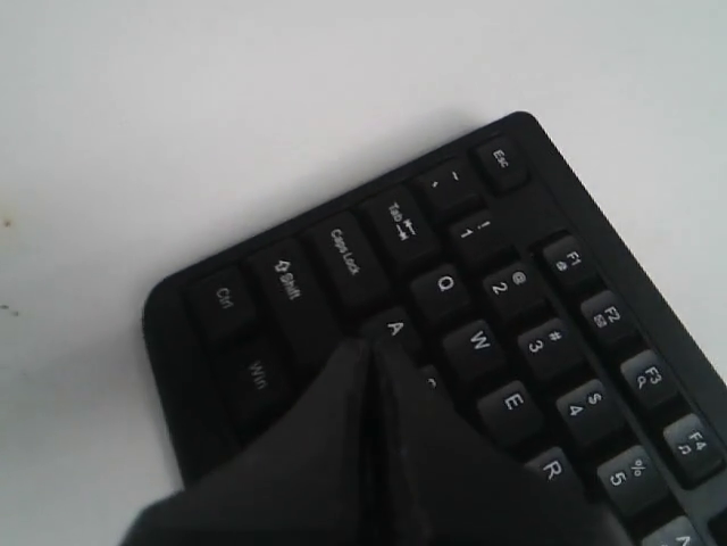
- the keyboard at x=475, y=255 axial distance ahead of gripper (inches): 2
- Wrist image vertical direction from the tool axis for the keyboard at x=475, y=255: up
